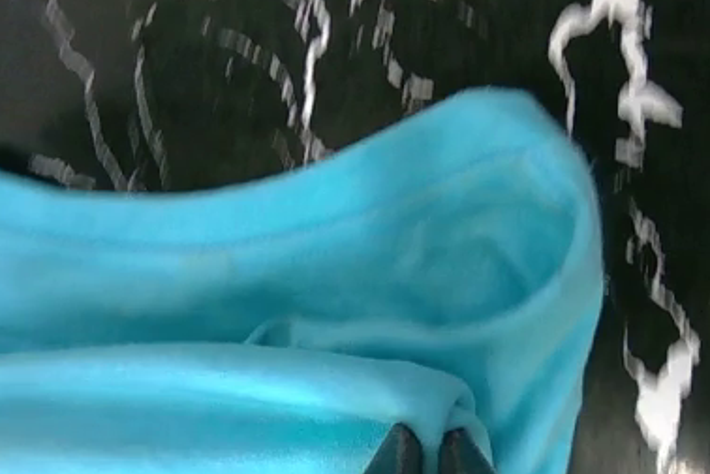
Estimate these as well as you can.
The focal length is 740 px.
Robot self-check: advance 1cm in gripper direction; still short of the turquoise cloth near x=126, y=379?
yes
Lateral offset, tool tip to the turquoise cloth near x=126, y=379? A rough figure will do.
left by 3in
